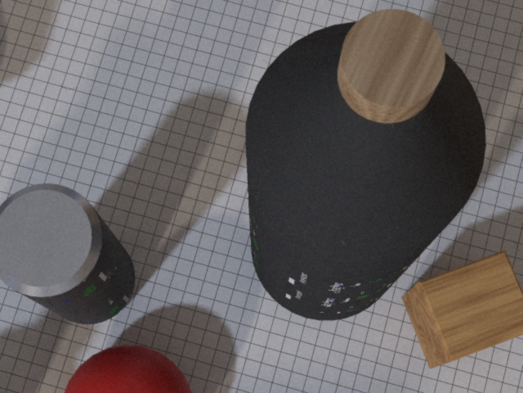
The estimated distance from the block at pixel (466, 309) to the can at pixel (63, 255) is 207mm.
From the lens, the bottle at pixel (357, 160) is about 322mm away.
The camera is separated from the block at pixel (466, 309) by 518mm.
